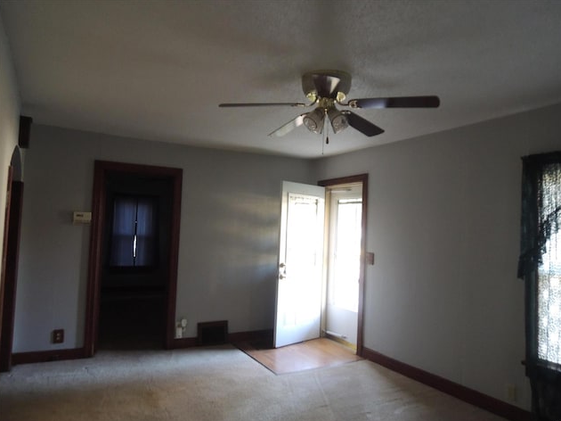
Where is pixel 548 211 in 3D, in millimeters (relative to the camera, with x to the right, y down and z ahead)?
(1916, 10, 2687)

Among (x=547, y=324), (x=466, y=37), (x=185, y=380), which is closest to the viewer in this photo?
(x=466, y=37)

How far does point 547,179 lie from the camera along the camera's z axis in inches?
107

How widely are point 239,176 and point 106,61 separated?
268cm

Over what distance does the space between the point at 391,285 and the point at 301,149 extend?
191cm

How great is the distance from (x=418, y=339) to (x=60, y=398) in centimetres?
317

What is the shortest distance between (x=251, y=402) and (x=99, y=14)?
2854 millimetres

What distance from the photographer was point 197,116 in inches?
130

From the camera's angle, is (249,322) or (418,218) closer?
(418,218)

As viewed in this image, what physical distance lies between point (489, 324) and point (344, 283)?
2.02m

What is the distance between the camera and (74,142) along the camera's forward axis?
158 inches

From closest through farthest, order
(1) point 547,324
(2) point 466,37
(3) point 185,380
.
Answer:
(2) point 466,37, (1) point 547,324, (3) point 185,380

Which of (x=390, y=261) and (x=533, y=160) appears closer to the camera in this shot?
(x=533, y=160)

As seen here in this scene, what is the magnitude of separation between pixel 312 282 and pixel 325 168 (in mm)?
1542

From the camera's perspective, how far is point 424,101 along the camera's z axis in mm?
1971

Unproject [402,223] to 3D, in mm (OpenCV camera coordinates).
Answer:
(1271, 136, 3923)

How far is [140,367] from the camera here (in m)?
3.72

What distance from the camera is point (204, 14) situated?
1.74 metres

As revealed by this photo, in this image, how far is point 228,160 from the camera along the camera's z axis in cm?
480

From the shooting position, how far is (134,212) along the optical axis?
25.1 ft

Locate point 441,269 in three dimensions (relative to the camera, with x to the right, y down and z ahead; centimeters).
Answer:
(149, 55, 347)

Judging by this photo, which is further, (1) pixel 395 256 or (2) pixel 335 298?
(2) pixel 335 298

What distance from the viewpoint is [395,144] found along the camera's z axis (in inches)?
159
